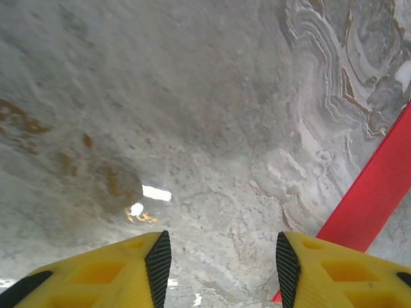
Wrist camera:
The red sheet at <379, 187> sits 7 inches from the gripper's fingertips.
